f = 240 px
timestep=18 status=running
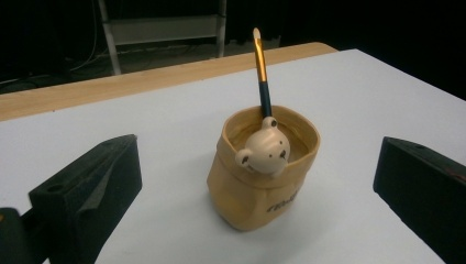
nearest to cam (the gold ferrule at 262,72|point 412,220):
Point 412,220.
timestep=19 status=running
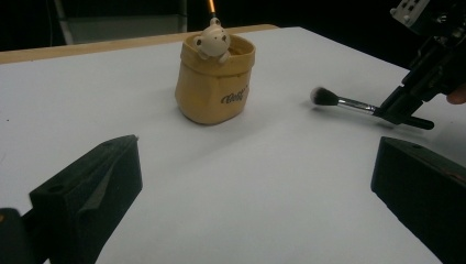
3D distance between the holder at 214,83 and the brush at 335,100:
166 millimeters.
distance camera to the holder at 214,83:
231 millimeters.
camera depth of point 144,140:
232 millimeters.
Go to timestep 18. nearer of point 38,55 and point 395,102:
Point 395,102.
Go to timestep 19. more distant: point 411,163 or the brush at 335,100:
The brush at 335,100.
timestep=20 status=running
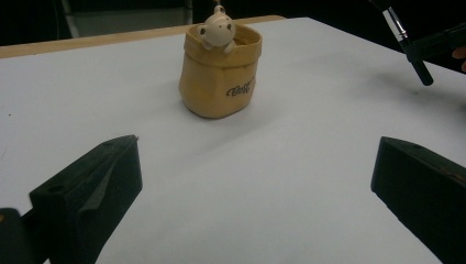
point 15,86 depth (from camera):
261 millimeters.
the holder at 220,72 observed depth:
220 millimeters.
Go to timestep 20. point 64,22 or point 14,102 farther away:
Point 64,22.
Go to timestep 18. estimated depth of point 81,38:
1480 millimeters.
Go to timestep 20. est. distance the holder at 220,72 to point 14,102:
212 millimeters.
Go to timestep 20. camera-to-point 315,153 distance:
232 millimeters.
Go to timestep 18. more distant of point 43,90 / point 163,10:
Point 163,10.
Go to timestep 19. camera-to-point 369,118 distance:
324 millimeters.
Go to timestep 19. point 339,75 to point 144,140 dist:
356 millimeters.
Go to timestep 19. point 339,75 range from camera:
426 millimeters.
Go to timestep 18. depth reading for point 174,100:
330 millimeters.
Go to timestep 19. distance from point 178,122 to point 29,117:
146 millimeters.
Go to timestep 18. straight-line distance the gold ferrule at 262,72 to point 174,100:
171 millimeters.
